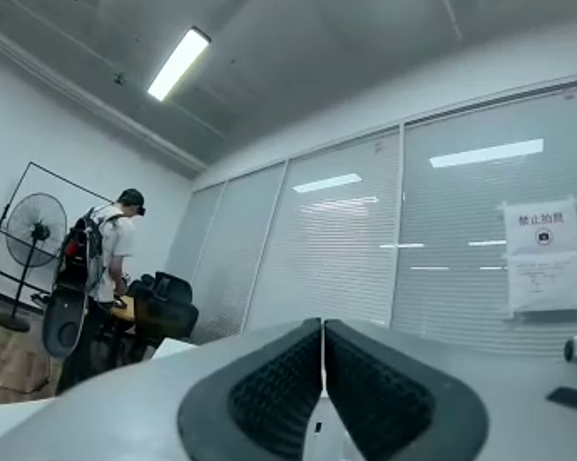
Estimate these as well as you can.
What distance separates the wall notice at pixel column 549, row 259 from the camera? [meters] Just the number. 0.76
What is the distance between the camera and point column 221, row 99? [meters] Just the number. 3.52
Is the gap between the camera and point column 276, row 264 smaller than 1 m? No
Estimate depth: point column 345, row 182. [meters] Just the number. 1.76
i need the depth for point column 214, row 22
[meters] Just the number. 2.33
